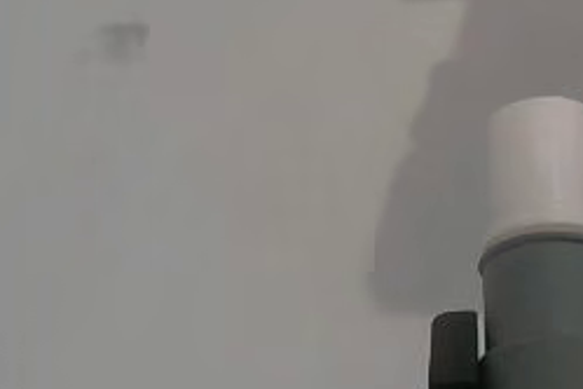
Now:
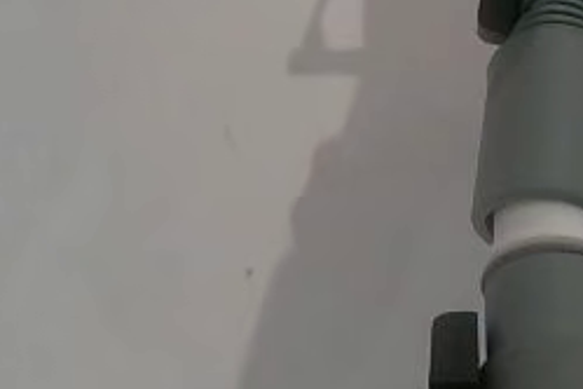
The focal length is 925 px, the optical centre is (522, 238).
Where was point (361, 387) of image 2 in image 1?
hidden
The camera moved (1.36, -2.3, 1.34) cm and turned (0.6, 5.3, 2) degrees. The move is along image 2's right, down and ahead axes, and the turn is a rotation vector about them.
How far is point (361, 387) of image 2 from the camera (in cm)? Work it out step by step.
In image 1: hidden, so can't triangulate
Estimated depth ≈ 28.2 cm
